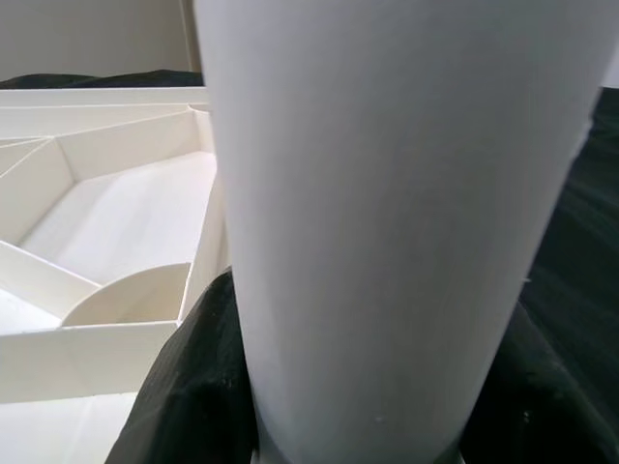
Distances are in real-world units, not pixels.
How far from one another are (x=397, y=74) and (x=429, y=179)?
0.012m

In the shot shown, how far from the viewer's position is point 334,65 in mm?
39

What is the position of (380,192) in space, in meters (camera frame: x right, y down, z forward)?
(0.008, -0.004, 0.044)

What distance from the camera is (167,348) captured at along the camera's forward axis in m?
0.065

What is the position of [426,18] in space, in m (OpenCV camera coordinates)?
(0.011, -0.019, 0.036)

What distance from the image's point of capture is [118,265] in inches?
9.79

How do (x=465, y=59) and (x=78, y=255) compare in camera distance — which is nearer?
(x=465, y=59)

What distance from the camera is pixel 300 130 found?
43 mm

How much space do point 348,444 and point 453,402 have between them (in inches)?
0.65

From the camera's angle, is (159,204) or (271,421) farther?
(159,204)

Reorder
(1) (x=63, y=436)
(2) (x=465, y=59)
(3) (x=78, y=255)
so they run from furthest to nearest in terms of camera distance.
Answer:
(3) (x=78, y=255) → (1) (x=63, y=436) → (2) (x=465, y=59)

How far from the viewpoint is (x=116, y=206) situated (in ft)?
1.012

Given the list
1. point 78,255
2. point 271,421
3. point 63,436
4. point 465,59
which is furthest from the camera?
point 78,255

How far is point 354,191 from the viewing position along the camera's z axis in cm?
4.5

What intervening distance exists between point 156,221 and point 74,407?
0.490 feet

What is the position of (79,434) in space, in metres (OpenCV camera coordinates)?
(-0.095, 0.085, 0.159)

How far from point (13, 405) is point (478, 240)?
0.677 feet

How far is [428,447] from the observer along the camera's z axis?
5.8cm

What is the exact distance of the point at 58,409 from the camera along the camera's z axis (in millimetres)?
167

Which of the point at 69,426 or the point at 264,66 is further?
the point at 69,426

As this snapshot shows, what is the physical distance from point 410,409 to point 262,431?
0.024 m

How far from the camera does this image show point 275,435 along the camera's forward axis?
0.061 m

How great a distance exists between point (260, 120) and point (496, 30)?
0.026 m
